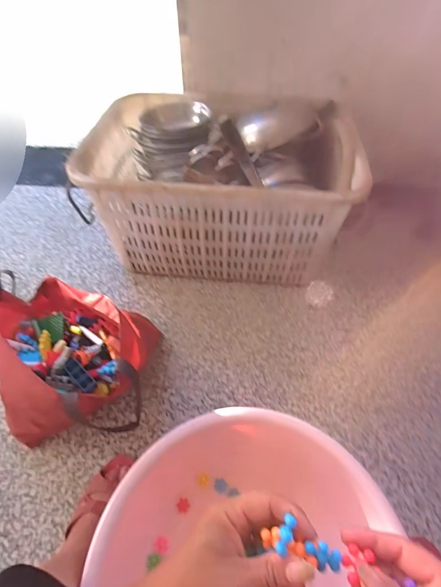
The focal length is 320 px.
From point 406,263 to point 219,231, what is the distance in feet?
2.523

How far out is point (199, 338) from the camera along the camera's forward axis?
0.883m

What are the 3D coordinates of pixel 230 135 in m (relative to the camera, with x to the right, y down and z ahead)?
(0.020, -0.300, 0.601)

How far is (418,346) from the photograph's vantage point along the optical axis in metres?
0.874

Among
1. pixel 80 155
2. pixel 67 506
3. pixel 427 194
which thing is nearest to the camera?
pixel 67 506

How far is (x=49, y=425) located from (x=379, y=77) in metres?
1.344

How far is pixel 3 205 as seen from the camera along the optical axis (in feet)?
3.927

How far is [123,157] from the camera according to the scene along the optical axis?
101.7 centimetres

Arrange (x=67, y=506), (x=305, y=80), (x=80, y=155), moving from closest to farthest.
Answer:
(x=67, y=506)
(x=80, y=155)
(x=305, y=80)

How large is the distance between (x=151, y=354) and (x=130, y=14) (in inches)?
94.90

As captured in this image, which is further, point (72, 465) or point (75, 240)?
point (75, 240)

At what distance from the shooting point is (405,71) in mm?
968

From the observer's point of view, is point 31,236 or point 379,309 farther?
point 31,236

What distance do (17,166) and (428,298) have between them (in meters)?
1.774

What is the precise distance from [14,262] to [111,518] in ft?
2.903

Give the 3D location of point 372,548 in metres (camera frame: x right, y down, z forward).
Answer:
(0.110, 0.184, 0.227)

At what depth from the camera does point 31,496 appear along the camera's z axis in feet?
2.179

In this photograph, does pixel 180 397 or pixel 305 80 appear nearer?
pixel 180 397

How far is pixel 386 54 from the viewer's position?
0.982m

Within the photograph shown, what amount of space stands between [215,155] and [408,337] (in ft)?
2.388

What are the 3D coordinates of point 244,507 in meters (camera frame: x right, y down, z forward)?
(0.019, 0.167, 0.246)

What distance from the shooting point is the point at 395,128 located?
3.434 ft

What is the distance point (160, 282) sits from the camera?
99.7 centimetres
